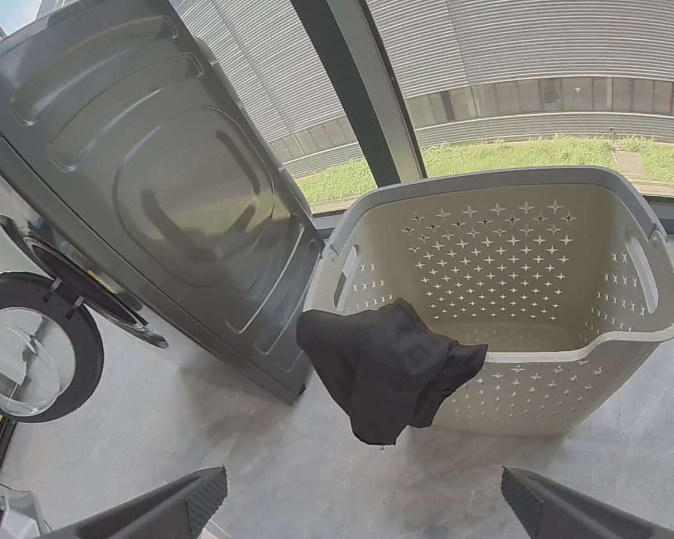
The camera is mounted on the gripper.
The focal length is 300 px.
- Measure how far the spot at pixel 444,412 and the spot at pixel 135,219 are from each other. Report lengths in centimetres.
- 53.2 centimetres.
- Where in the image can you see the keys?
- I can't tell, because I don't see any keys.
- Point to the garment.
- 383,369
